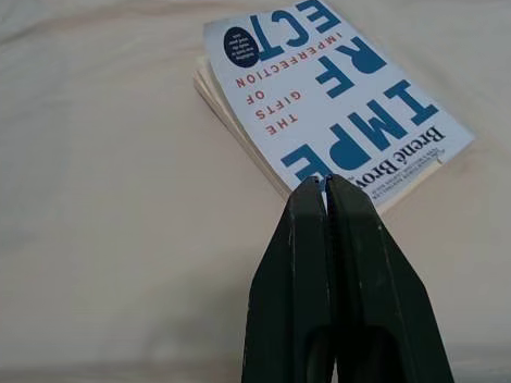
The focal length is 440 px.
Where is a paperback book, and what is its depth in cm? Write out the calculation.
Position in the image: (329, 102)
Edges: (220, 20), (409, 191)
Span in pixels = sqrt((409 - 220)^2 + (191 - 20)^2) = 255 px
True span: about 19.5 cm
Distance = focal length * true span / span in pixels = 440 * 19.5 / 255 = 33.6 cm
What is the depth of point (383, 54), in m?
0.375
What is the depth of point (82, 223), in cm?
35.2
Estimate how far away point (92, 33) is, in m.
0.451
